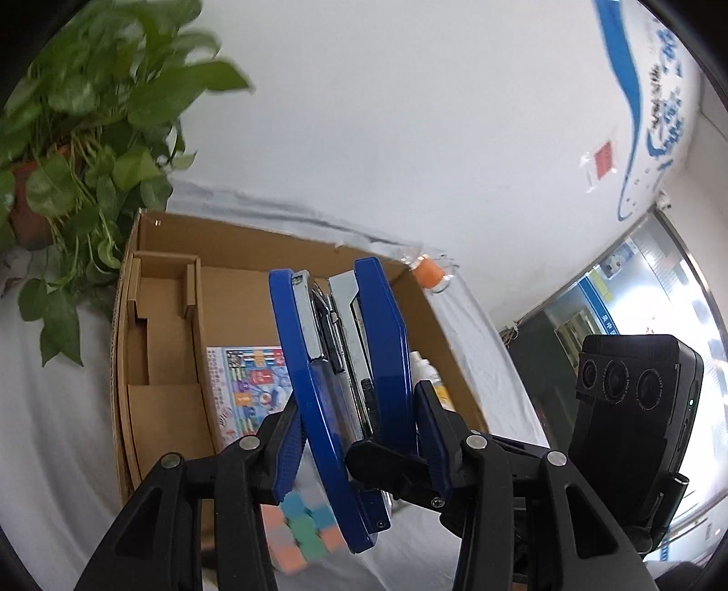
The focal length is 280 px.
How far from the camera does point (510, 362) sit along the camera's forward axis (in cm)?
76.5

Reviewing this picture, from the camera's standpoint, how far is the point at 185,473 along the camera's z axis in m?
0.061

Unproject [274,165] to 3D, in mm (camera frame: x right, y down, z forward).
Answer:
(-150, -250, 409)

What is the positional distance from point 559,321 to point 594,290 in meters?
0.462

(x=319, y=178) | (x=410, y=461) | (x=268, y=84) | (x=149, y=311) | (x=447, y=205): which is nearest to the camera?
(x=410, y=461)

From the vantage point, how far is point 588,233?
1.289 m

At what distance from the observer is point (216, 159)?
0.348 meters

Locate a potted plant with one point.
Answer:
(68,137)

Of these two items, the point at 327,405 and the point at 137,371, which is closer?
the point at 327,405

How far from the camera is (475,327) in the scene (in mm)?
731

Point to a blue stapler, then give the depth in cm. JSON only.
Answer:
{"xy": [337, 387], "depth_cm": 11.7}

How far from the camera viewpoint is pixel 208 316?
29.8 cm

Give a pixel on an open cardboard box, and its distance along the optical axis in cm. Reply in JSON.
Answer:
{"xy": [164, 318], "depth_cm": 23.2}

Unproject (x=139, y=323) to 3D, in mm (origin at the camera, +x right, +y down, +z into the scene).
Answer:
(-225, 10, 217)

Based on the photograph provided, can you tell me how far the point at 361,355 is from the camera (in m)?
0.117

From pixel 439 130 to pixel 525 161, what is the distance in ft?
1.129

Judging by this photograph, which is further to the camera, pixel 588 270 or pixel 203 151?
pixel 588 270

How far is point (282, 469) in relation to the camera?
0.243 feet

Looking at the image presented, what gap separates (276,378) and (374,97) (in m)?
0.444

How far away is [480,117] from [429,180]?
19.6 centimetres
